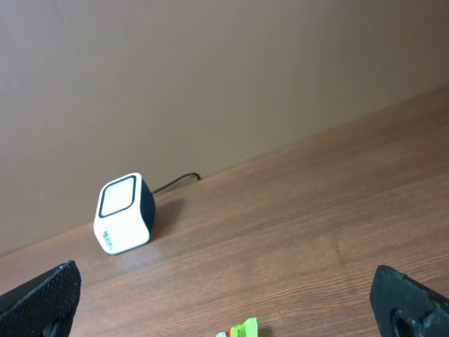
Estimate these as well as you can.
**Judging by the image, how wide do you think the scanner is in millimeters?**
Roughly 109 millimeters.

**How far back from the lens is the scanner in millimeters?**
Roughly 494 millimeters.

